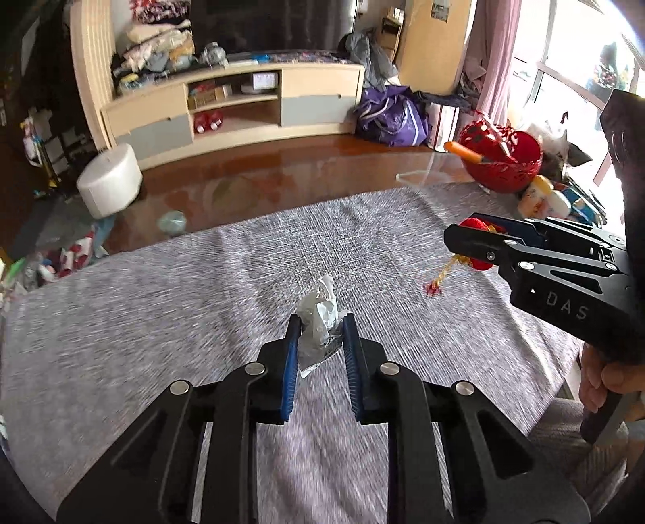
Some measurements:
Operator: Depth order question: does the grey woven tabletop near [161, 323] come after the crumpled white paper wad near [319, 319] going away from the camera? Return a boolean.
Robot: True
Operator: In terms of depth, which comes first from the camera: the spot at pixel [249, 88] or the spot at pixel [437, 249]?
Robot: The spot at pixel [437, 249]
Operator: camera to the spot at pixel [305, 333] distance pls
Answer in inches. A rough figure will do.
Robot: 5 inches
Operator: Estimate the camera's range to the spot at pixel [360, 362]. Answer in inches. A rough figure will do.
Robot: 3 inches
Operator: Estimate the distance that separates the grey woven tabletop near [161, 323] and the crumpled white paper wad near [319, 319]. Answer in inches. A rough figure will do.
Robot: 8 inches
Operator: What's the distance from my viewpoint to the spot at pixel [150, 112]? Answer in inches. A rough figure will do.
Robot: 35 inches
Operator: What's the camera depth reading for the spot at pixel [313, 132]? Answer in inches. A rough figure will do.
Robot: 54 inches
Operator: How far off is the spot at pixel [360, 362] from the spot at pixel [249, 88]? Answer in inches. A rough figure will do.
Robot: 58 inches
